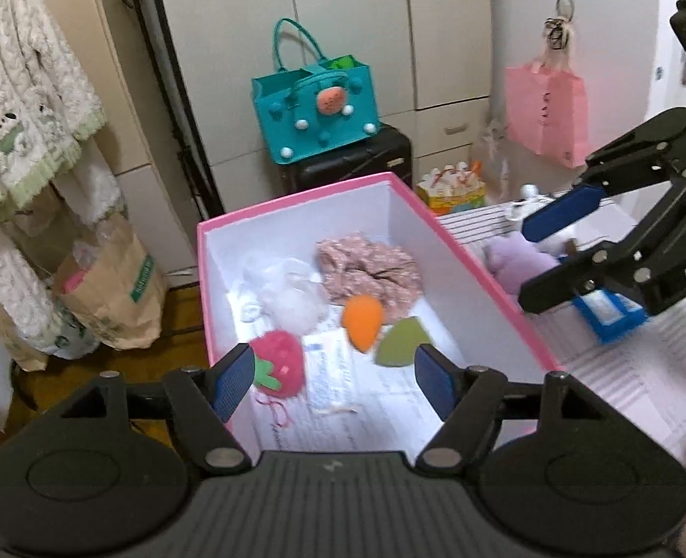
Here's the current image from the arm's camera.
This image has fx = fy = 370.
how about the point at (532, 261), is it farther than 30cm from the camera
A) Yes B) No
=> A
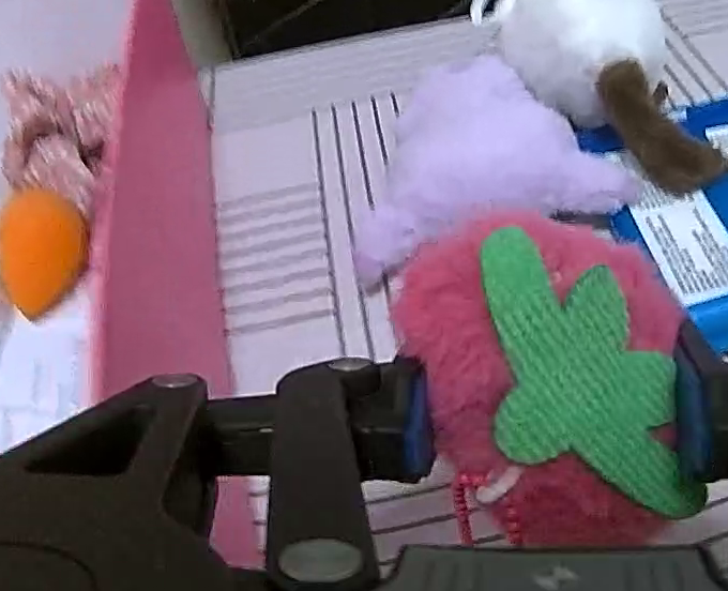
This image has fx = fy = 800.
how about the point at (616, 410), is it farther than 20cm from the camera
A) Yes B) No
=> B
